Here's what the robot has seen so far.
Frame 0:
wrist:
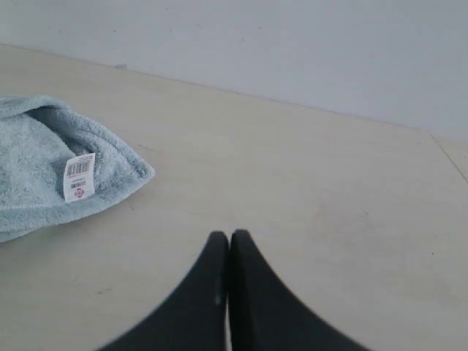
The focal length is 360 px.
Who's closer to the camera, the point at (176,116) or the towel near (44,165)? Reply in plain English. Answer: Should be the towel near (44,165).
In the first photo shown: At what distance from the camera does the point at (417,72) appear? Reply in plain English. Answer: Close to 24.9 inches.
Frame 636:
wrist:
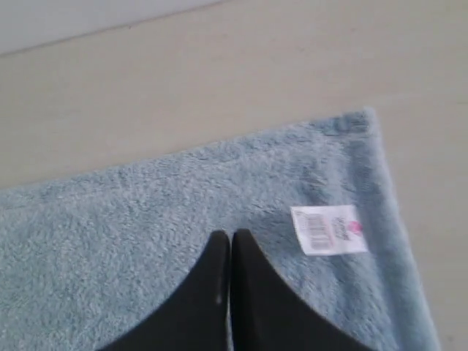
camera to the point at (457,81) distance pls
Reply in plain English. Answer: Close to 10.7 inches.
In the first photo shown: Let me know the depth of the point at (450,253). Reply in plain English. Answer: 16.3 inches.
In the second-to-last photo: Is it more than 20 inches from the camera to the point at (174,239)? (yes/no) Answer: no
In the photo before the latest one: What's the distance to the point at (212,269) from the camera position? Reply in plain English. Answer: I'd say 3.5 inches.
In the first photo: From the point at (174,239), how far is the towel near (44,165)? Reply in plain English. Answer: About 6.7 inches.
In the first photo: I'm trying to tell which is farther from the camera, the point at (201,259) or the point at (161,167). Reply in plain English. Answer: The point at (161,167).
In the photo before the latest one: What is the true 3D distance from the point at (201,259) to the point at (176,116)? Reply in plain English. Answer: That's roughly 19.2 inches.
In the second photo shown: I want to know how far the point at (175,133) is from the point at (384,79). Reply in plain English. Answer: That's roughly 6.7 inches.
